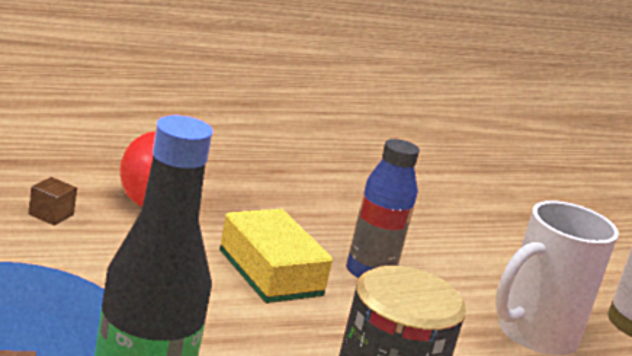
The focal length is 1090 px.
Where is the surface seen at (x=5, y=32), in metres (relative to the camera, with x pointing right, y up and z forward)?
(-0.383, 0.179, 1.337)

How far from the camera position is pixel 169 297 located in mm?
592

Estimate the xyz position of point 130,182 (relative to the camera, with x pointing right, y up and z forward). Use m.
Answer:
(-0.164, -0.004, 0.960)

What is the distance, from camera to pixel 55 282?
2.693 ft

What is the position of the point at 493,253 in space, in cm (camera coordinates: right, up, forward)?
(17.0, -7.3, 105.3)

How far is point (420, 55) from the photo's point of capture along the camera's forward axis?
160.5 centimetres

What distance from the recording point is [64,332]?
2.571 feet

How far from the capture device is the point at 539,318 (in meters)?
0.89

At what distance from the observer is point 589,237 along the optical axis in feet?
3.02

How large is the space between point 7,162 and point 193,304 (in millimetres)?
480

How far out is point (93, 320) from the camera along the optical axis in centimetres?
79.3

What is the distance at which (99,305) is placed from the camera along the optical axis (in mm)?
805

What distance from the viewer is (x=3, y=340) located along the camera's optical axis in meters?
0.76
